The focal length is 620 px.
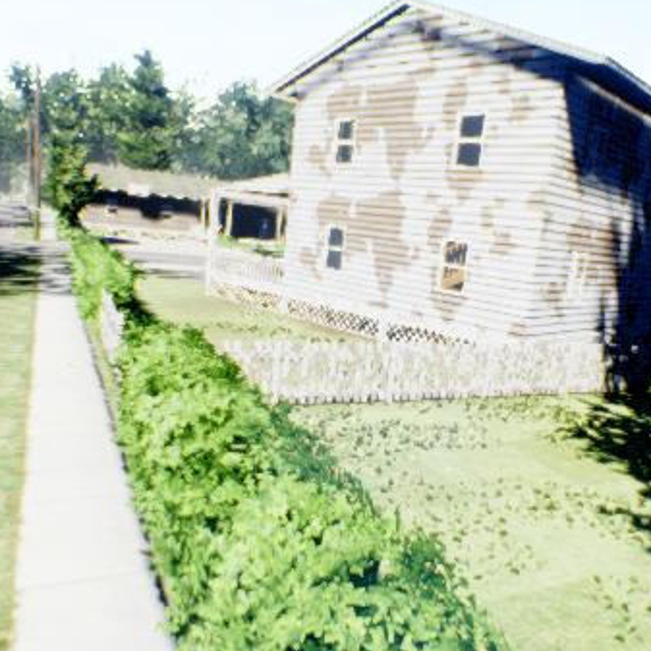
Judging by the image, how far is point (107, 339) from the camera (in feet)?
49.2

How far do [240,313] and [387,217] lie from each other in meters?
6.67

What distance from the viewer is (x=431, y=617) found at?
3.16m

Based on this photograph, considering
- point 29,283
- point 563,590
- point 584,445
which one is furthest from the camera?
point 29,283

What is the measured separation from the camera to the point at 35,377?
12.2 metres

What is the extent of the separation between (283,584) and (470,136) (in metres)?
20.3

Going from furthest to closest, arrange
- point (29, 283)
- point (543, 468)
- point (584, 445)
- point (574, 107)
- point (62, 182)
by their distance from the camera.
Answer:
1. point (62, 182)
2. point (29, 283)
3. point (574, 107)
4. point (584, 445)
5. point (543, 468)

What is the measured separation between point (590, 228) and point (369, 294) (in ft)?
23.1

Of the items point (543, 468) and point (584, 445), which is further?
point (584, 445)

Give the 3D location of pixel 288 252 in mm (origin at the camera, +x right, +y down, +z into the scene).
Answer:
(-1235, -2700, 23088)

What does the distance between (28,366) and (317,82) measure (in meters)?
13.8

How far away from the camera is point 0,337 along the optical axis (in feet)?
50.1

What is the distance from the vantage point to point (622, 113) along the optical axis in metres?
17.7

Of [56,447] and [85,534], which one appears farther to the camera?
[56,447]

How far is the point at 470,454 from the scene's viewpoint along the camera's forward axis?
10.1 meters

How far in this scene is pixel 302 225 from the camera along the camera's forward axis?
73.7 ft

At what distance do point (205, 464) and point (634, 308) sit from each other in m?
20.7

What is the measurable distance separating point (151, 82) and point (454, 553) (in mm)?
74443

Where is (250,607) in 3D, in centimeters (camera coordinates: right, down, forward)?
(-41, 159, 349)

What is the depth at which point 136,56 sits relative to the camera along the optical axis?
72.0 m

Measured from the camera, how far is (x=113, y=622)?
17.2ft

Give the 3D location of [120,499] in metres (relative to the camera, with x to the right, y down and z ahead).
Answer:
(-2.37, 2.05, 7.48)

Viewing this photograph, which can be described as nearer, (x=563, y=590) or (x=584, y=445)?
(x=563, y=590)
